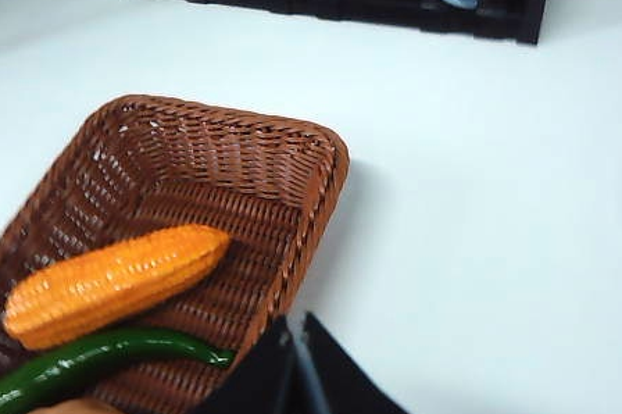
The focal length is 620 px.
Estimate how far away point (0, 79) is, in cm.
60.4
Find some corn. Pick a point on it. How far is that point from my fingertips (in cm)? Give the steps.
Where the fingertips would meet: at (295, 331), depth ≈ 13.4 cm
Corn: at (79, 295), depth ≈ 36.0 cm
Forward = object depth − fingertip depth = 36.0 − 13.4 = 22.6 cm
Right of the fingertips ≈ -12.4 cm
Down from the fingertips ≈ 2.3 cm
Straight-line distance = √(forward² + right² + down²) = √(22.6² + (-12.4)² + 2.3²) = 25.9 cm
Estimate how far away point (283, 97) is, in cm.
52.8
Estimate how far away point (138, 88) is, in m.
0.566
